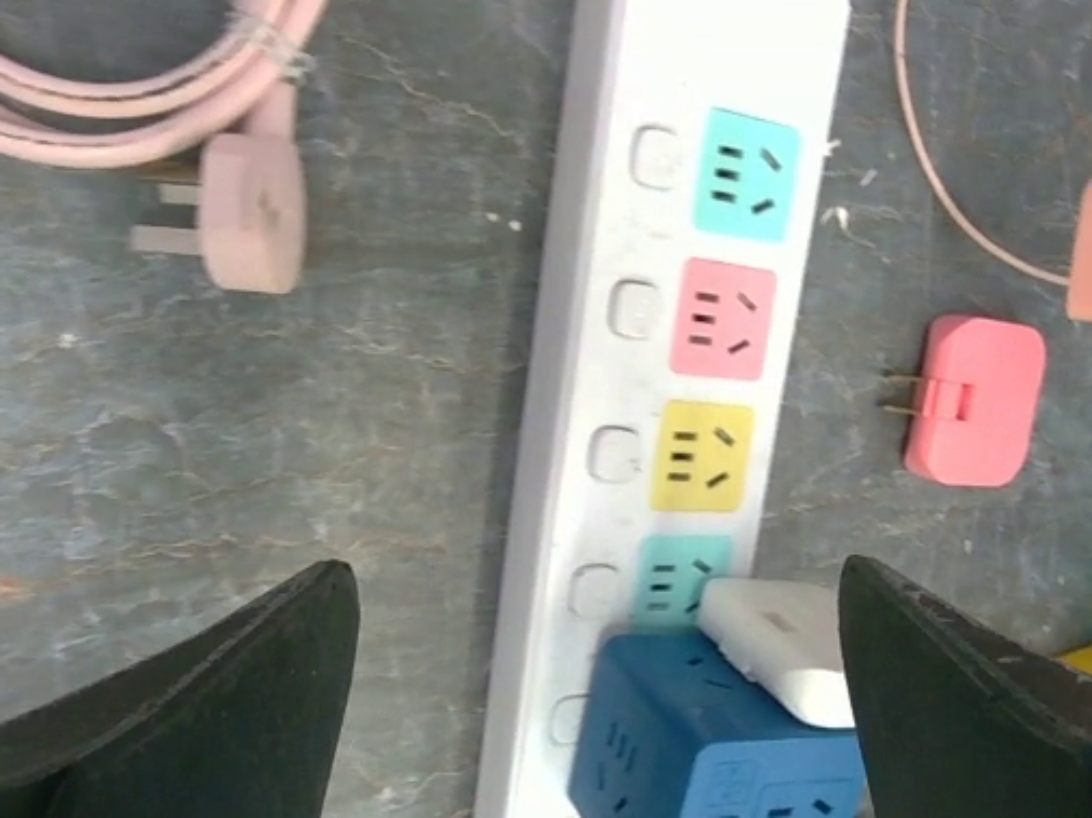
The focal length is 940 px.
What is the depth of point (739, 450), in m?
0.293
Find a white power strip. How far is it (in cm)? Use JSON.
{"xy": [708, 26], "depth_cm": 25.5}
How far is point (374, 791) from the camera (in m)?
0.293
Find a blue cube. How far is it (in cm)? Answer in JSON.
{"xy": [715, 788], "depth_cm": 23.5}
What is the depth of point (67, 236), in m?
0.222
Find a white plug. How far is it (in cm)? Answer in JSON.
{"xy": [765, 616], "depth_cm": 27.6}
